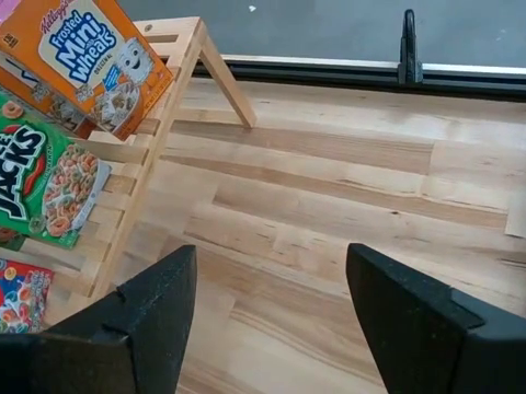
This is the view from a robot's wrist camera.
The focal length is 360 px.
<question>Tell me how far the end effector's fingertips are from the orange box located at (73,38).</question>
<answer>20.9 centimetres.</answer>
